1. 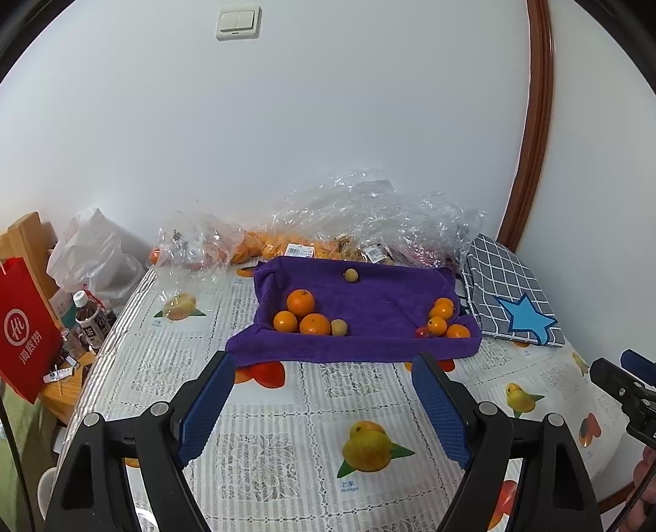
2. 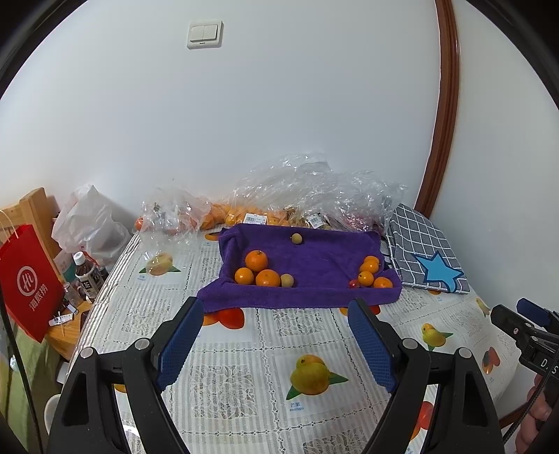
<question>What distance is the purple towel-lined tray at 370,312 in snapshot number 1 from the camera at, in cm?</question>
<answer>42.8cm.</answer>
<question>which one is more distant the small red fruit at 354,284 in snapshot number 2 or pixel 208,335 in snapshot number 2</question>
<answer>The small red fruit at 354,284 in snapshot number 2.</answer>
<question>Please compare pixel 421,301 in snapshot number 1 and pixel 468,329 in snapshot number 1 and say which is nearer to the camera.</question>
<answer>Pixel 468,329 in snapshot number 1.</answer>
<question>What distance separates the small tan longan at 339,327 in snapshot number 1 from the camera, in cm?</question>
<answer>35.8cm.</answer>
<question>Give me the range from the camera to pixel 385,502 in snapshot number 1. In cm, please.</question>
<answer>17.0cm.</answer>
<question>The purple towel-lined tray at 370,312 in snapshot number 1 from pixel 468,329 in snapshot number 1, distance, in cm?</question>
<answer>16.7cm.</answer>
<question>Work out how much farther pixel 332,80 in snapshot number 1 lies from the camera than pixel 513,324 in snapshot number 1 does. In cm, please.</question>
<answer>6.9cm.</answer>
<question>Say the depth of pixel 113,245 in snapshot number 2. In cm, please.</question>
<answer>49.8cm.</answer>
